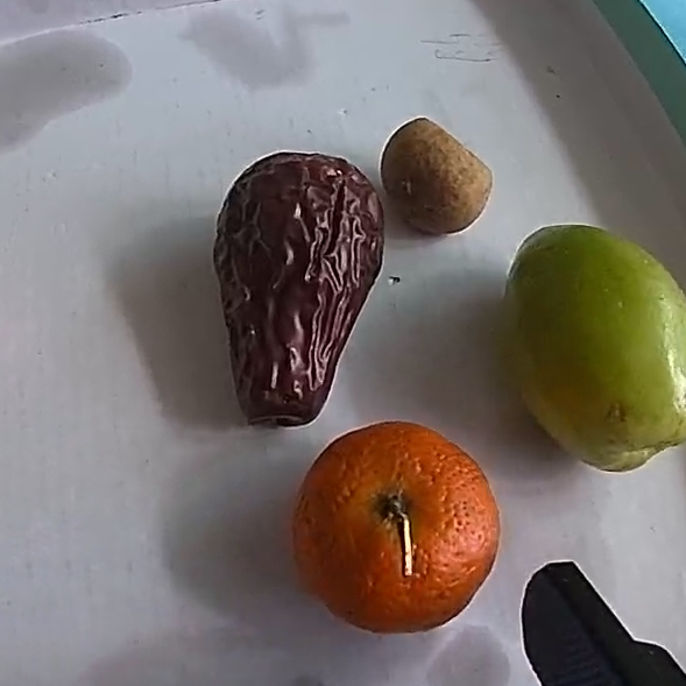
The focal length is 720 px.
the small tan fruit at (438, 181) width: 26 mm
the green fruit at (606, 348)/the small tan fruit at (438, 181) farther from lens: the small tan fruit
